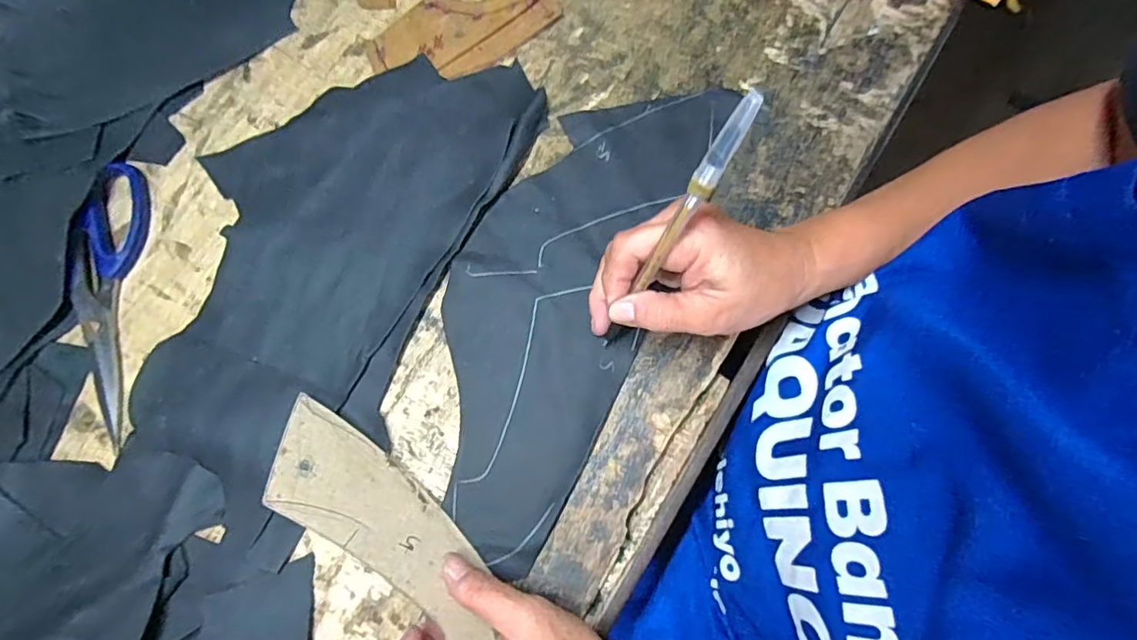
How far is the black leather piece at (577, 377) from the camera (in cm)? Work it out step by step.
Opposite edges: (687, 95), (495, 575)
Actual size across the view ≈ 31.7 cm
Size in the image = √((687 − 495)² + (575 − 95)²) = 517 px
Focal length ≈ 550 px
Distance = focal length × actual size ÷ size in the image = 550 × 31.7 ÷ 517 = 33.7 cm
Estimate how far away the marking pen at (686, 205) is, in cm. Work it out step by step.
Opposite edges: (756, 88), (611, 342)
Actual size across the view ≈ 14.2 cm
Size in the image = √((756 − 611)² + (342 − 88)²) = 292 px
Distance = focal length × actual size ÷ size in the image = 550 × 14.2 ÷ 292 = 26.7 cm
